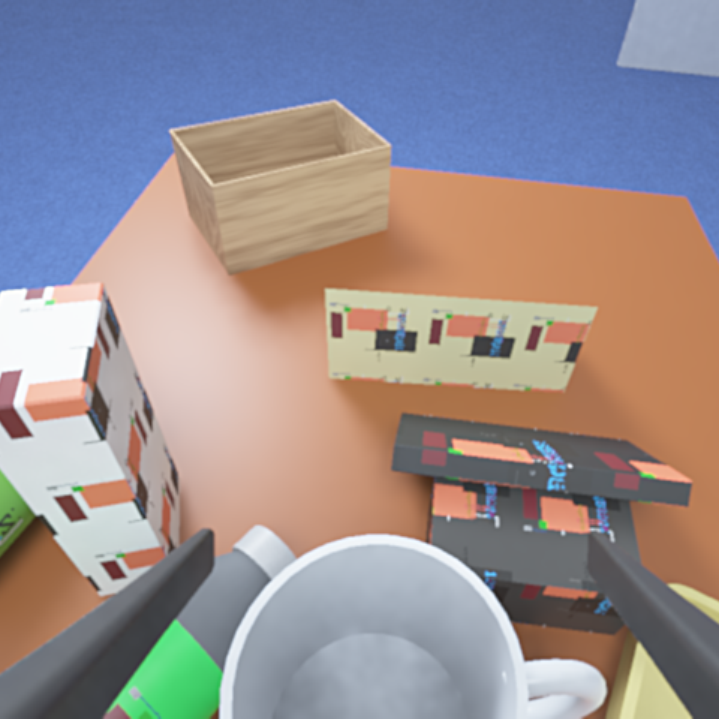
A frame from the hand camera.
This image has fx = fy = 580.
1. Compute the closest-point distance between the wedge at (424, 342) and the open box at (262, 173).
6.2 centimetres
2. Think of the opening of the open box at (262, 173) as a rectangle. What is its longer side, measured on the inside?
13.5 centimetres
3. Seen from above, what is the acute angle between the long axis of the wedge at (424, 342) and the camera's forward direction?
86°
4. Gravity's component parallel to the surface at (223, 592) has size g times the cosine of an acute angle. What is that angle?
58°
